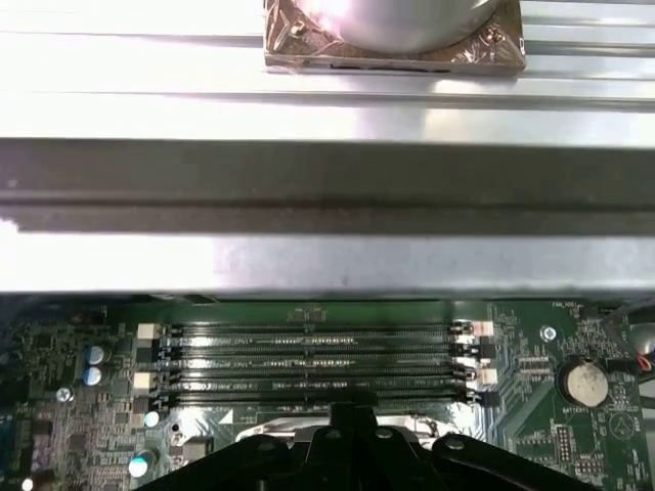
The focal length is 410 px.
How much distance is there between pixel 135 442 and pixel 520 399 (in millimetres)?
183

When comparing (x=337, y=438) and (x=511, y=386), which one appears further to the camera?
(x=511, y=386)

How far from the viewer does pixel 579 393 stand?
192mm

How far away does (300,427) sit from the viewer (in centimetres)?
18.7

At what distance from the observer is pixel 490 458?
0.326 feet

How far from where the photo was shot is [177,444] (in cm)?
18.4

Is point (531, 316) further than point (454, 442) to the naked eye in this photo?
Yes

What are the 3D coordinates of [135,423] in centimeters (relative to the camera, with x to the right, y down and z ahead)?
(-8.7, 7.9, 18.3)

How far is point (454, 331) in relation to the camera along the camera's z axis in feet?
0.643

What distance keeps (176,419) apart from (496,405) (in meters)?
0.145

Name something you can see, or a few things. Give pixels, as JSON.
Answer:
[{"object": "case wall", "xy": [328, 194]}]

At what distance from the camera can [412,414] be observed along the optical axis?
0.190 metres

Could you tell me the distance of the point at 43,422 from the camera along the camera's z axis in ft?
0.599

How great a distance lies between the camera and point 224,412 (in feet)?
0.615

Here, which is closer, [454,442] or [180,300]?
[454,442]

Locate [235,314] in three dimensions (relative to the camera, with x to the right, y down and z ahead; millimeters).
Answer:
(-43, 30, 195)

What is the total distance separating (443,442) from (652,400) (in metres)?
0.180
